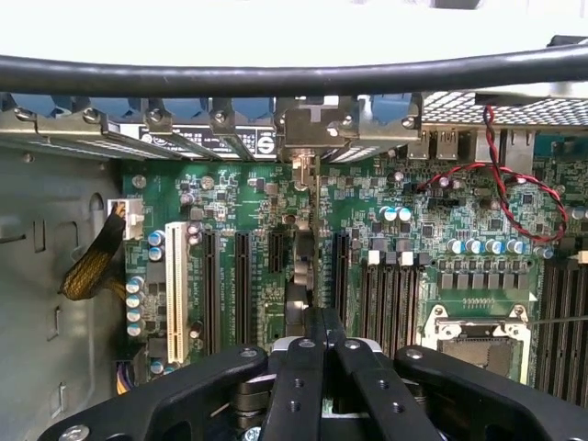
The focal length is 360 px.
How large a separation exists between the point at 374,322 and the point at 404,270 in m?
0.041

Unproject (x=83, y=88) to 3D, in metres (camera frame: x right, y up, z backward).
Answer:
(-0.042, 0.027, -0.072)

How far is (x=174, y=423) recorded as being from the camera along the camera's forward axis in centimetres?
8.5

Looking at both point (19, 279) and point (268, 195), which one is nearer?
point (19, 279)

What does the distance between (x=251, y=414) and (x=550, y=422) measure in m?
0.072

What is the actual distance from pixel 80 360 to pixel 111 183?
0.339 ft

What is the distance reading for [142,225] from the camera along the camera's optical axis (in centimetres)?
22.5

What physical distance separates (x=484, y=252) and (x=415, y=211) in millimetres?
54

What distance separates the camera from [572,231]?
23.8 cm

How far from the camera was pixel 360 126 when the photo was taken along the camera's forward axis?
117mm

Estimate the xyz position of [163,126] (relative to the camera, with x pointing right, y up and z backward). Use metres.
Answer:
(-0.042, 0.031, -0.115)

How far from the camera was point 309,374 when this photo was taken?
94 mm

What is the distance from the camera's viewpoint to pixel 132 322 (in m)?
0.226

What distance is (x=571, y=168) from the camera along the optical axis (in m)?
0.236

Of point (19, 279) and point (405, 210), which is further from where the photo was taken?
point (405, 210)

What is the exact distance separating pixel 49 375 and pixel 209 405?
11.8 centimetres

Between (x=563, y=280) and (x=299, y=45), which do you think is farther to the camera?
(x=563, y=280)

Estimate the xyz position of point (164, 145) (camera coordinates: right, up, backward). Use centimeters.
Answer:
(-5.7, 3.5, -16.1)

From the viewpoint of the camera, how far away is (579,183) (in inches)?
9.31

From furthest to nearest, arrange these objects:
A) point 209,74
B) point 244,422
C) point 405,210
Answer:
point 405,210 → point 244,422 → point 209,74

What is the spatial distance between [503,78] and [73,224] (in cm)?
19.5

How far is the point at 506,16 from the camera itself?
75 millimetres

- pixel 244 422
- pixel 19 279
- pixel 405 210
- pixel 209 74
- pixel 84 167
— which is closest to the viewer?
pixel 209 74
